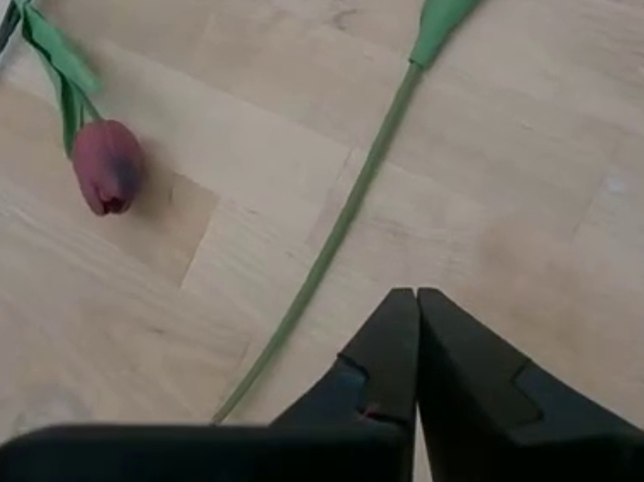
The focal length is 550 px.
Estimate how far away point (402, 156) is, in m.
0.234
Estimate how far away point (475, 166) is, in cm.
22.3
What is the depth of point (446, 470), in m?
0.080
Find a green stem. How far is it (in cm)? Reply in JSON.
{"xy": [392, 122], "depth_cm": 23.7}
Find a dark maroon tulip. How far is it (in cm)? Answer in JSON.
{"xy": [108, 154], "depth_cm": 25.5}
